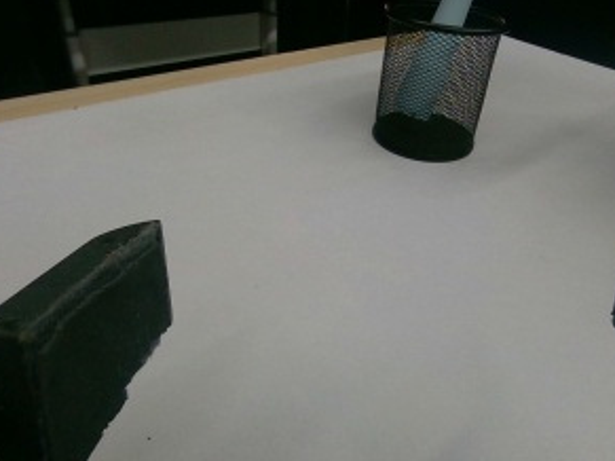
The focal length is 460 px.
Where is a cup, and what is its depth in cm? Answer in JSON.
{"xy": [438, 56], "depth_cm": 30.1}
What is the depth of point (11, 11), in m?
1.15
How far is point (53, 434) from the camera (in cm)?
5.8
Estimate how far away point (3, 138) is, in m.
0.32
